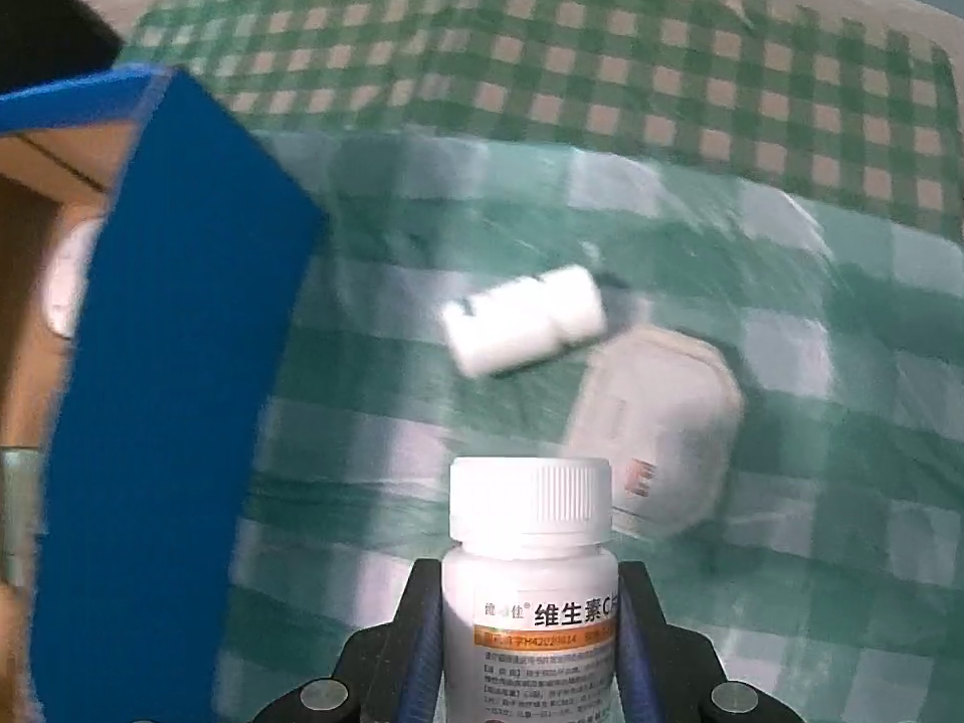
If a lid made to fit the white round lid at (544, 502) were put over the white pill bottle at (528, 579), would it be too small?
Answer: Yes
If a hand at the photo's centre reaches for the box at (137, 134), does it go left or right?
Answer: Left
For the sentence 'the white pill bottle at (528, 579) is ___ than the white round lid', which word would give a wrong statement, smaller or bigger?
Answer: Smaller
